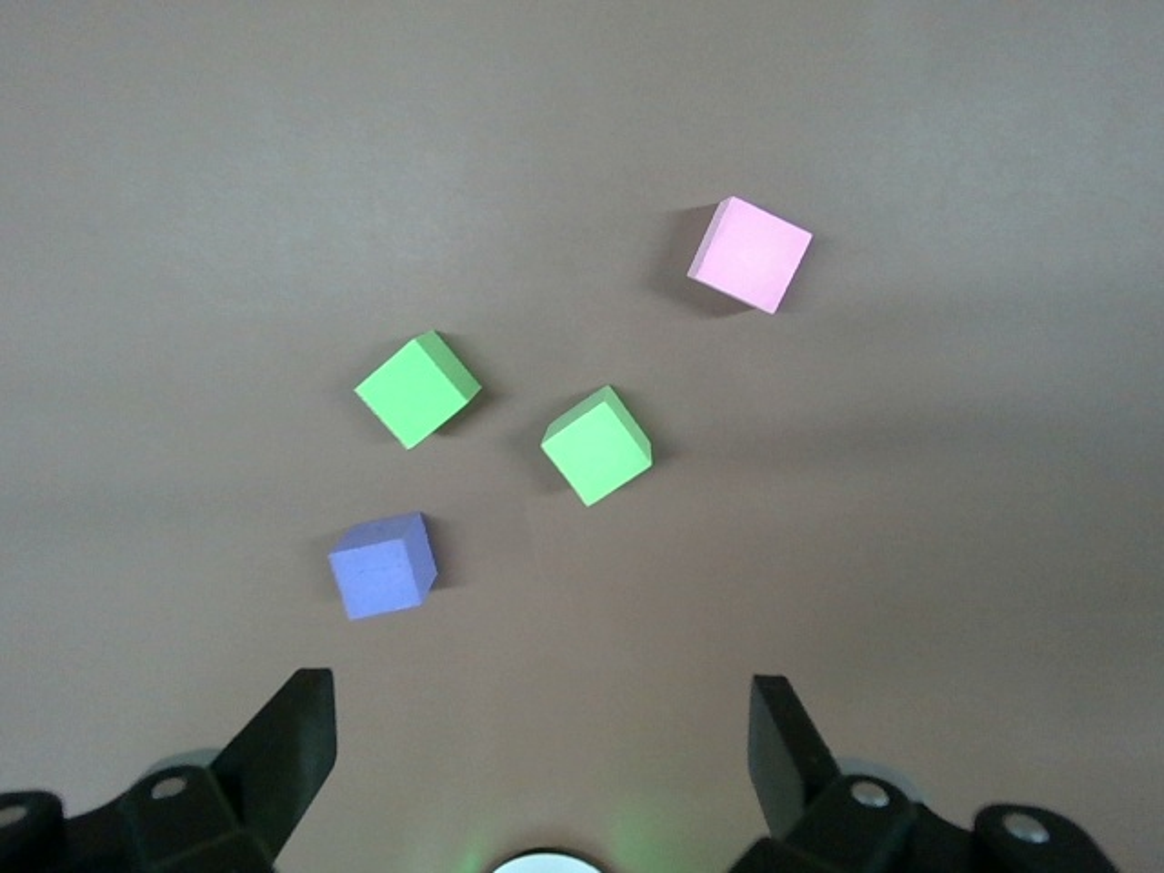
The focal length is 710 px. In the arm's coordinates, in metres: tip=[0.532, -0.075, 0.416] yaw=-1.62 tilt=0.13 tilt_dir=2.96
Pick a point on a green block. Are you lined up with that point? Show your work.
Green block: at (595, 444)
Going straight down, the gripper lands at: (581, 420)
Error right in the picture ≈ 0.010 m
Error up in the picture ≈ -0.019 m
Picture right, in the arm's axes = (cos(yaw), sin(yaw)) = (cos(-1.62), sin(-1.62)) = (-0.049, -0.999)
Picture up, in the arm's axes = (-sin(yaw), cos(yaw)) = (0.999, -0.049)
Move = error right * picture right + error up * picture up = 0.010 * (-0.049, -0.999) + (-0.019) * (0.999, -0.049) = (-0.019, -0.009) m
Goal = tip + move = (0.532, -0.075) + (-0.019, -0.009) = (0.513, -0.084) m
Length of the move = sqrt((-0.019)^2 + (-0.009)^2) = 0.021 m
Lined up (within 0.02 m)? 0.021 >= 0.02, so no
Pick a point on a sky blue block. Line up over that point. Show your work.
Sky blue block: at (382, 562)
Going straight down, the gripper lands at: (581, 420)
Error right in the picture ≈ -0.160 m
Error up in the picture ≈ -0.114 m
Picture right, in the arm's axes = (cos(yaw), sin(yaw)) = (cos(-1.62), sin(-1.62)) = (-0.049, -0.999)
Picture up, in the arm's axes = (-sin(yaw), cos(yaw)) = (0.999, -0.049)
Move = error right * picture right + error up * picture up = -0.160 * (-0.049, -0.999) + (-0.114) * (0.999, -0.049) = (-0.106, 0.165) m
Goal = tip + move = (0.532, -0.075) + (-0.106, 0.165) = (0.426, 0.090) m
Length of the move = sqrt((-0.106)^2 + 0.165^2) = 0.196 m
Lined up to begin with (within 0.02 m)? 0.196 >= 0.02, so no
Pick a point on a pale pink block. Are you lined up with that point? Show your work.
Pale pink block: at (750, 255)
Going straight down, the gripper lands at: (581, 420)
Error right in the picture ≈ 0.119 m
Error up in the picture ≈ 0.115 m
Picture right, in the arm's axes = (cos(yaw), sin(yaw)) = (cos(-1.62), sin(-1.62)) = (-0.049, -0.999)
Picture up, in the arm's axes = (-sin(yaw), cos(yaw)) = (0.999, -0.049)
Move = error right * picture right + error up * picture up = 0.119 * (-0.049, -0.999) + 0.115 * (0.999, -0.049) = (0.109, -0.125) m
Goal = tip + move = (0.532, -0.075) + (0.109, -0.125) = (0.641, -0.200) m
Length of the move = sqrt(0.109^2 + (-0.125)^2) = 0.166 m
Lined up (within 0.02 m)? 0.166 >= 0.02, so no
